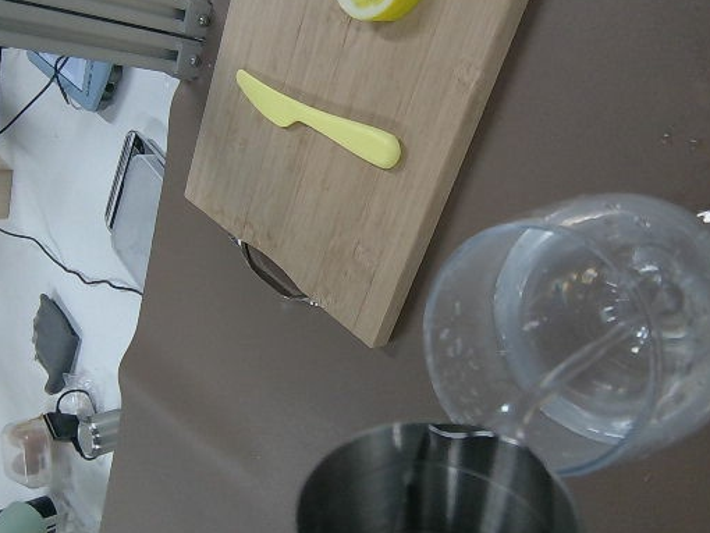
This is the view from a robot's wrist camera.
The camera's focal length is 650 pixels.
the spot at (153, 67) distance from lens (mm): 529
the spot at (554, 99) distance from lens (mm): 349
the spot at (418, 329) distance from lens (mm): 426
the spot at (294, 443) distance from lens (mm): 522
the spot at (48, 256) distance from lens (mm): 1053
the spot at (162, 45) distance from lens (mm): 522
